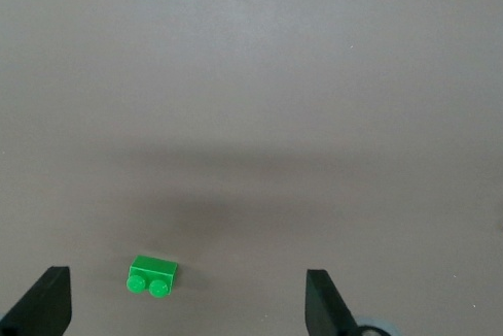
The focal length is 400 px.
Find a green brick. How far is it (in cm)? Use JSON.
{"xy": [152, 275], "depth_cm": 55.3}
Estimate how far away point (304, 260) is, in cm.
57.9
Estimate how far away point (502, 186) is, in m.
0.549
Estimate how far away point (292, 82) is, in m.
0.546
